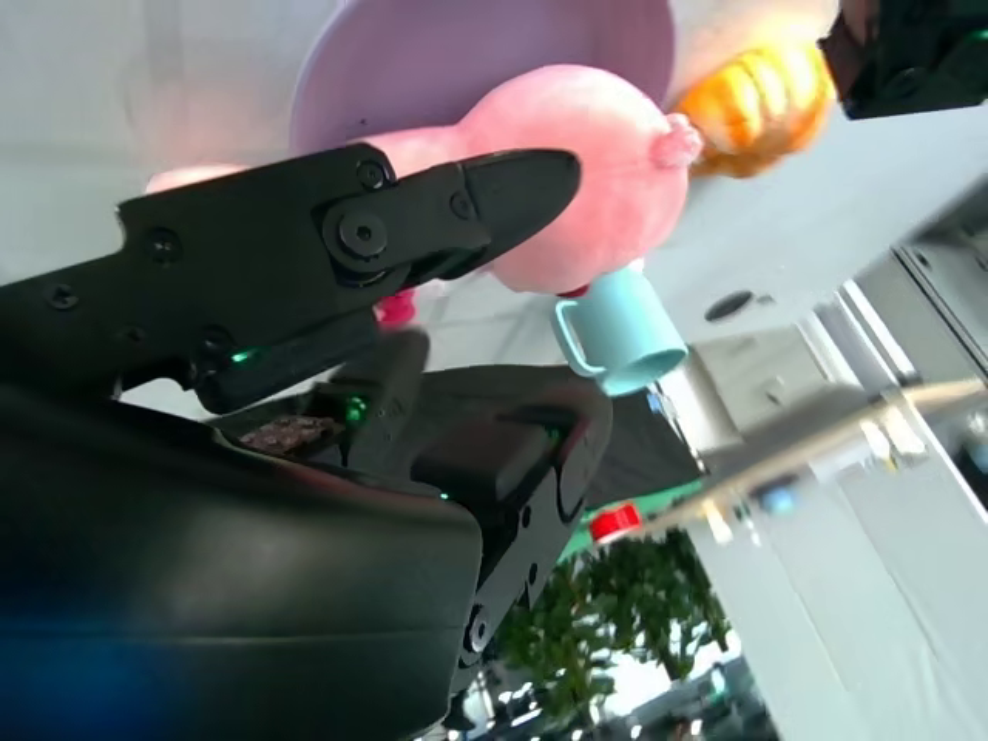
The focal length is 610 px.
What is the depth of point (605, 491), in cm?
105.4
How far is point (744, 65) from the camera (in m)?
0.330
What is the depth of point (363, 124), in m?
0.302
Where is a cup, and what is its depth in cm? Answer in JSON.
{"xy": [625, 328], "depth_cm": 45.9}
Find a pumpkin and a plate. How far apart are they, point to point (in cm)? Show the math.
Pumpkin: pixel (757, 96), depth ≈ 32.1 cm
Plate: pixel (465, 64), depth ≈ 29.4 cm
Offset in the image plane ≈ 15.4 cm
Depth offset = 32.1 - 29.4 = 2.7 cm
Distance = sqrt(offset in the image plane^2 + depth offset^2) = sqrt(15.4^2 + 2.7^2) = 15.6 cm
